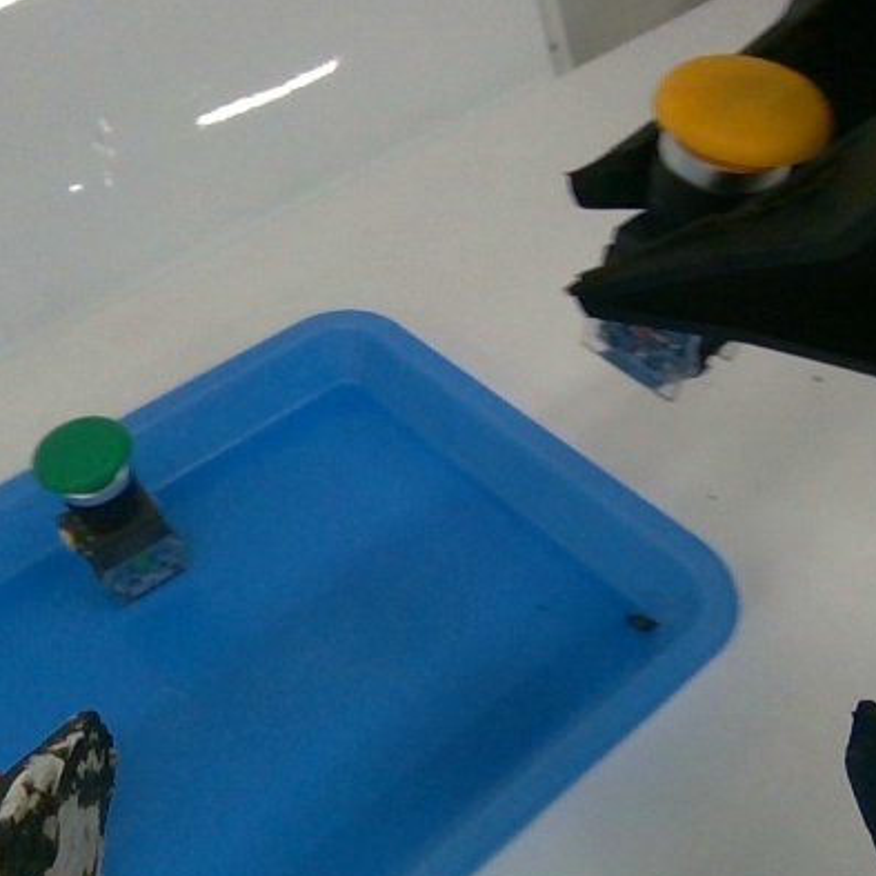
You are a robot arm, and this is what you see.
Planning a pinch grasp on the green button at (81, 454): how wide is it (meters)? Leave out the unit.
0.036
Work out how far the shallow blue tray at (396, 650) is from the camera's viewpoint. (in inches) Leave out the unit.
14.1
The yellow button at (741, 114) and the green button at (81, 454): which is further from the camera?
green button
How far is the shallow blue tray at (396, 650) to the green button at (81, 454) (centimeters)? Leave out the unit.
14.3
